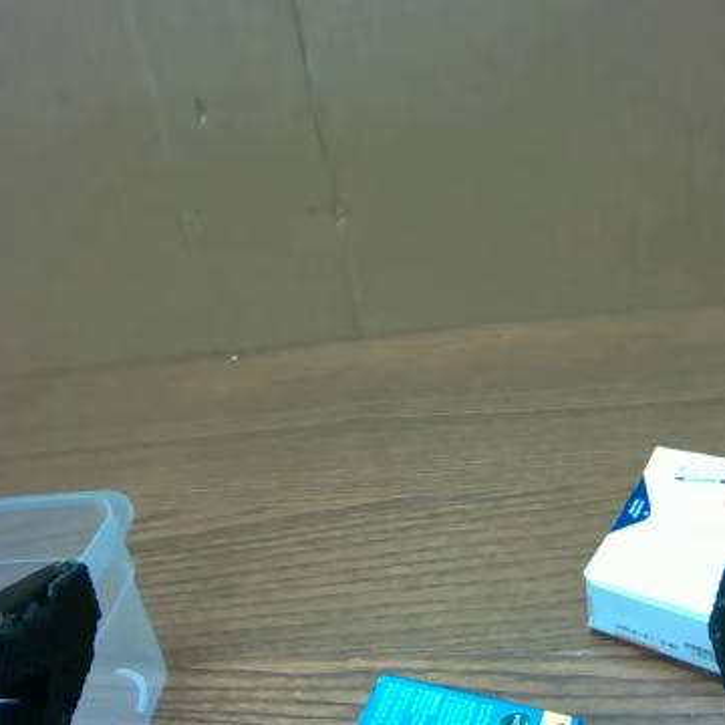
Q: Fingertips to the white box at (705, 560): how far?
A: 234 mm
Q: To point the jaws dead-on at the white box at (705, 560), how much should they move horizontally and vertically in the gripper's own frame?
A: right 133 mm; down 124 mm
